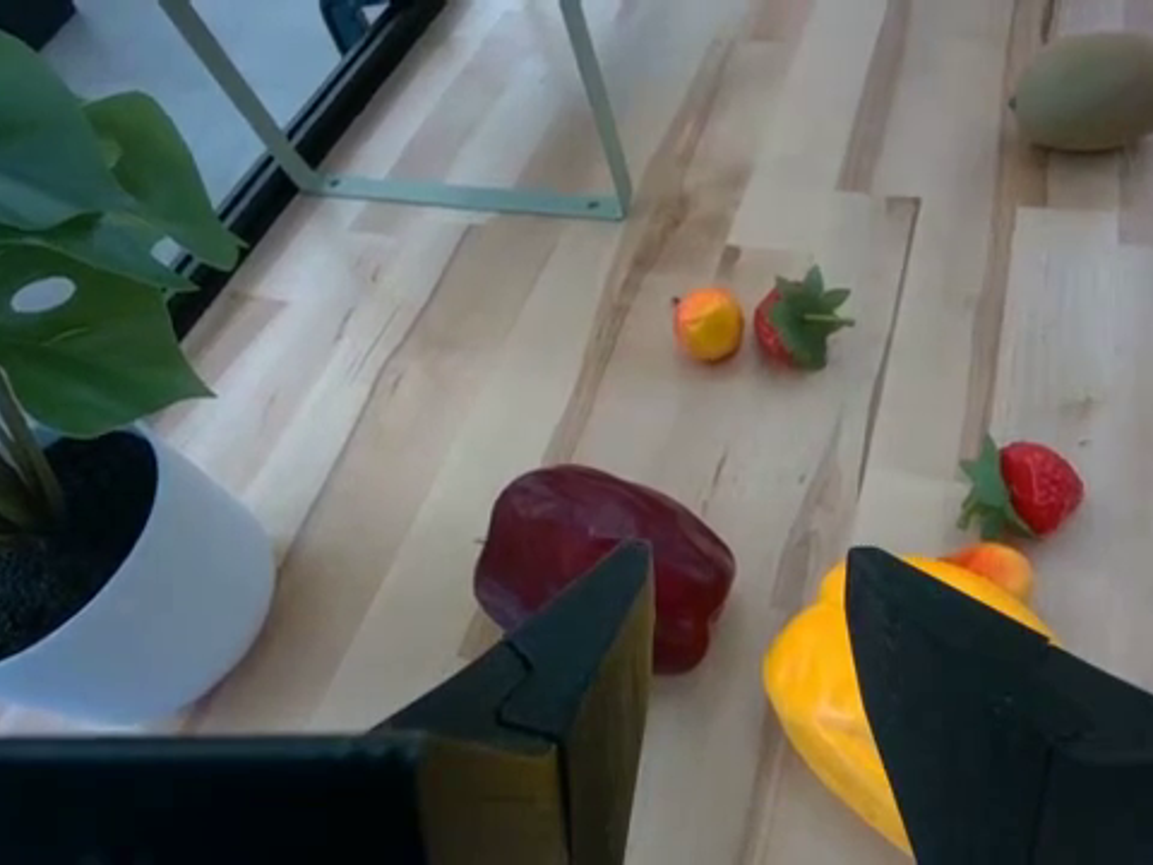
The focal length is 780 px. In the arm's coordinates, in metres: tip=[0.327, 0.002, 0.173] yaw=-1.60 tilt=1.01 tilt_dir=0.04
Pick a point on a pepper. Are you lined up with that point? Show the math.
Pepper: pixel (822, 688)
Spot straight below the gripper: (776, 825)
Gap right in the picture ≈ 0.014 m
Gap up in the picture ≈ 0.020 m
Picture right, in the arm's axes = (cos(yaw), sin(yaw)) = (cos(-1.60), sin(-1.60)) = (-0.029, -1.000)
Picture up, in the arm's axes = (-sin(yaw), cos(yaw)) = (1.000, -0.029)
Move = gap right × picture right + gap up × picture up = 0.014 × (-0.029, -1.000) + 0.020 × (1.000, -0.029) = (0.020, -0.015) m
Goal = tip + move = (0.327, 0.002) + (0.020, -0.015) = (0.347, -0.013) m
Length of the move = √(0.020² + (-0.015)²) = 0.025 m
Lined up (within 0.02 m)? 0.025 ≥ 0.02, so no
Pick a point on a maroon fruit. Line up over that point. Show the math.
Maroon fruit: pixel (575, 522)
Spot straight below the gripper: (776, 825)
Gap right in the picture ≈ -0.055 m
Gap up in the picture ≈ 0.075 m
Picture right, in the arm's axes = (cos(yaw), sin(yaw)) = (cos(-1.60), sin(-1.60)) = (-0.029, -1.000)
Picture up, in the arm's axes = (-sin(yaw), cos(yaw)) = (1.000, -0.029)
Move = gap right × picture right + gap up × picture up = -0.055 × (-0.029, -1.000) + 0.075 × (1.000, -0.029) = (0.077, 0.053) m
Goal = tip + move = (0.327, 0.002) + (0.077, 0.053) = (0.404, 0.055) m
Length of the move = √(0.077² + 0.053²) = 0.093 m
Lined up before the move (within 0.02 m)? 0.093 ≥ 0.02, so no
